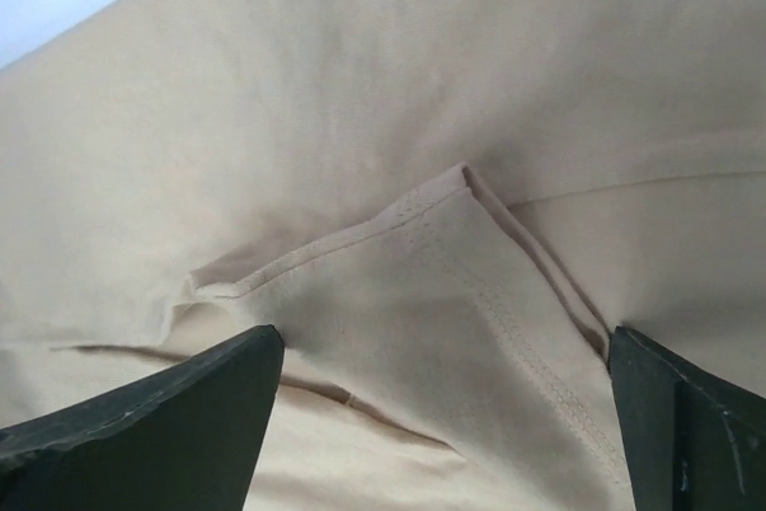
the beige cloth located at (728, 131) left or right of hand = right
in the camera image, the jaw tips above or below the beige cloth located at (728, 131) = below
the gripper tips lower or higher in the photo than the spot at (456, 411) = higher
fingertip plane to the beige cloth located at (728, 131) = 20 millimetres
